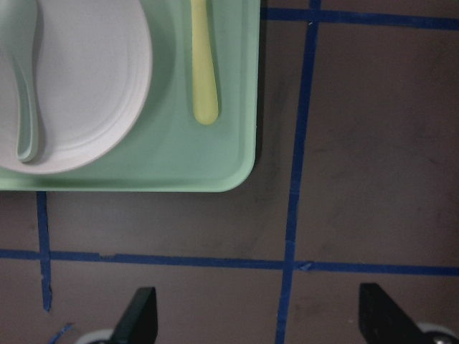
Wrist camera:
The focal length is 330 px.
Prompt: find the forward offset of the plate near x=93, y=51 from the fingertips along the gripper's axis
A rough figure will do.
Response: 0.14 metres

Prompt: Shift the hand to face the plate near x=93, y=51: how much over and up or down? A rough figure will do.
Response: 0.13 metres to the left, 0.15 metres up

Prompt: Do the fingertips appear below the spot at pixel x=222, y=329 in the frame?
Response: no

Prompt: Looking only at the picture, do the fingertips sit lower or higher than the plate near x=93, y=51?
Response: lower

